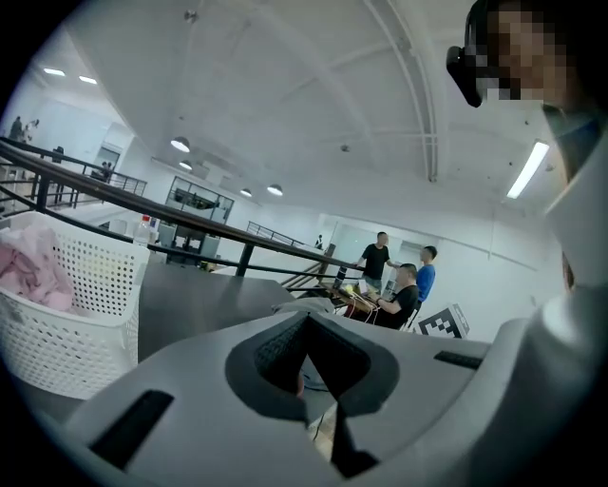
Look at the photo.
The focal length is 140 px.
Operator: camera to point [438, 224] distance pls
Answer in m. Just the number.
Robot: 2.52
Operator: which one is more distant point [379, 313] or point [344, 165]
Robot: point [344, 165]
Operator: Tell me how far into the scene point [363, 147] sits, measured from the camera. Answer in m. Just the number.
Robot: 2.99
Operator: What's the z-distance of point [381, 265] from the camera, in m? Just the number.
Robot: 2.53
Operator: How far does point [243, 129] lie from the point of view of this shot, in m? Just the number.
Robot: 3.32
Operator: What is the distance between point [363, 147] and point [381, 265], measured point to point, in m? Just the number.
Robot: 2.77
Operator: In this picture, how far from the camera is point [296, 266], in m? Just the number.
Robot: 3.50
